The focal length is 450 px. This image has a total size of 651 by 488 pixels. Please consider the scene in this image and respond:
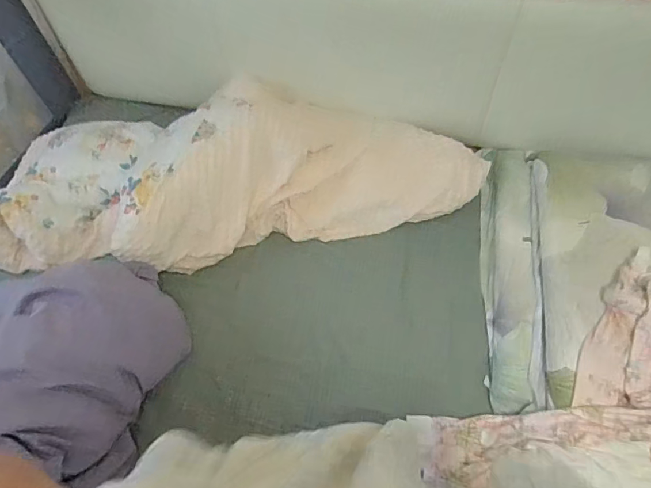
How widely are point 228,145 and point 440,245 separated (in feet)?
1.850

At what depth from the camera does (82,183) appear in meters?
1.113

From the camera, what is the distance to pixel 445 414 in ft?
2.945

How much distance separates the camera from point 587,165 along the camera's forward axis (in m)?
1.074

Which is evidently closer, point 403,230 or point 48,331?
point 48,331

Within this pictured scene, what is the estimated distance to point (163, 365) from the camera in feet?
2.995

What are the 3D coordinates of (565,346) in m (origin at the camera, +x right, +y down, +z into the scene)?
(0.460, 0.197, 0.851)

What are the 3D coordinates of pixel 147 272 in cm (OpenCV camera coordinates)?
(-41.8, 6.7, 105.7)

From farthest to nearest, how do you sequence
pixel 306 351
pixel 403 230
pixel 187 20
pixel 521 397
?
pixel 187 20, pixel 403 230, pixel 306 351, pixel 521 397

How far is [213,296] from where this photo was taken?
3.369ft

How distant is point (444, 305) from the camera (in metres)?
1.020

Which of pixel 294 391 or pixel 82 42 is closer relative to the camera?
pixel 294 391

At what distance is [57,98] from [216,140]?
0.750 metres

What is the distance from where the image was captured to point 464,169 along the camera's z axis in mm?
1074

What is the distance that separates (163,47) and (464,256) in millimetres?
1081

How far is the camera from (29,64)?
1325 mm

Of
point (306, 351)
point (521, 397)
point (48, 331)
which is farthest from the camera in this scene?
point (306, 351)

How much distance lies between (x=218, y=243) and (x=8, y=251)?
513 mm

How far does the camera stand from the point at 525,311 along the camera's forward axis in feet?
3.078

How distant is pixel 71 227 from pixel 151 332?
1.346ft

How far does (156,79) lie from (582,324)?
1.391m

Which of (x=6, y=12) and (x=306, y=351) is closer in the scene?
(x=306, y=351)

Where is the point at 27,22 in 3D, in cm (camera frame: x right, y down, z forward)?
(-83.1, -61.8, 126.5)
